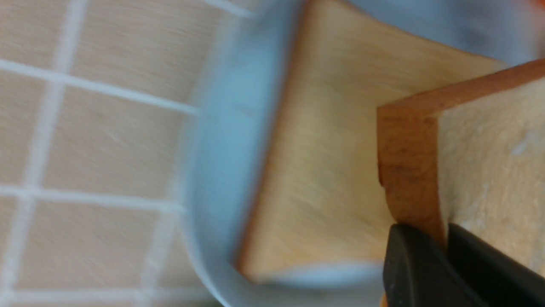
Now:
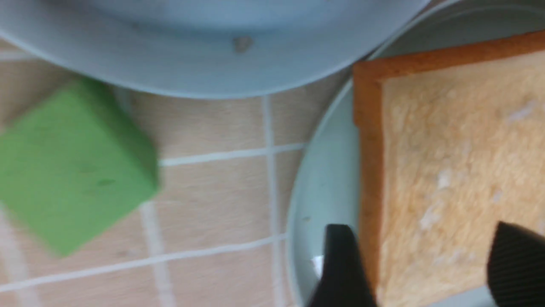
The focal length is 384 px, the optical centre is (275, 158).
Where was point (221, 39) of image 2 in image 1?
[313, 296]
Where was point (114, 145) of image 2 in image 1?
out of view
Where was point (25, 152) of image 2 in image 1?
out of view
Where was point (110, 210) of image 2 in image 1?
out of view
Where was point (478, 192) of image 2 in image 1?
out of view
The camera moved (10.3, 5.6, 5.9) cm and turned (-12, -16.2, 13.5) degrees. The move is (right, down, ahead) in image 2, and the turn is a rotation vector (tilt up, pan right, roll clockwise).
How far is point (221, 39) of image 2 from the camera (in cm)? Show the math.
Same point in image 1: (313, 296)
Lens distortion: small
Without the rotation = (313, 296) rotated by (12, 16.2, -13.5) degrees = (447, 192)
Shift in x = 447 - 221 = 226 px
Pixels from centre = 447 - 275 = 172 px
Depth = (focal length · move right - pixels from centre · move ahead) / shift = (384 · 10.3 - 172 · 5.9) / 226 = (3955.2 - 1014.8) / 226 = 2940.4 / 226 = 13.0 cm
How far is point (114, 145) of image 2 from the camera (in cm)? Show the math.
Same point in image 1: out of view, so can't triangulate
Estimated depth ≈ 10.2 cm
